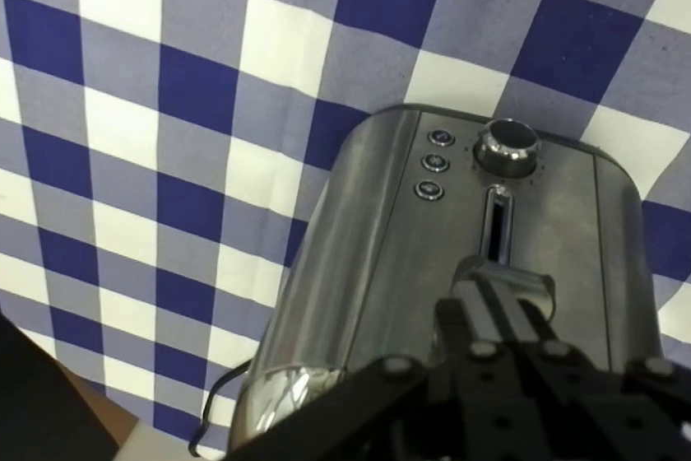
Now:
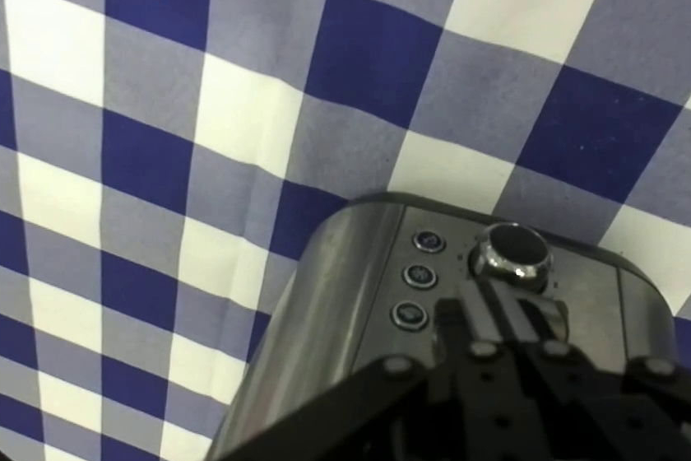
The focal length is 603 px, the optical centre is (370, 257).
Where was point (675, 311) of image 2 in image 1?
[644, 195]
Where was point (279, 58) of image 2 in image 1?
out of view
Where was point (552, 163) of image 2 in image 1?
[540, 72]
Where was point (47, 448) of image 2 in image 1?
[106, 359]
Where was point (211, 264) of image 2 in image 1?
[253, 178]
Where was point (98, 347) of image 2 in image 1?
[153, 261]
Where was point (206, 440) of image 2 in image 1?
[251, 341]
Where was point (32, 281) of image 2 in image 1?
[95, 204]
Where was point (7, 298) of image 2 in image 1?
[73, 221]
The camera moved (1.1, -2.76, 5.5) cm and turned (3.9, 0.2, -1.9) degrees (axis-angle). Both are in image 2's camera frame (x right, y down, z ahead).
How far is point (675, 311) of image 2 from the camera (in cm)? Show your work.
Match in image 1: (644, 195)
Lens distortion: small
Without the rotation = (644, 195) rotated by (-3.9, -0.2, 1.9) degrees = (642, 245)
Parallax in y = 245 - 311 = -66 px
Pixels from centre = 245 - 257 = -12 px
Depth = (focal length × move down - pixels from centre × move ahead) / parallax = (603 × (-2.76) - (-12) × 5.5) / (-66) = (-1664.28 - (-66)) / (-66) = -1598.28 / (-66) = 24.2 cm
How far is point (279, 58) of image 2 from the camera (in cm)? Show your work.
Match in image 1: out of view, so can't triangulate
Depth ≈ 23.4 cm
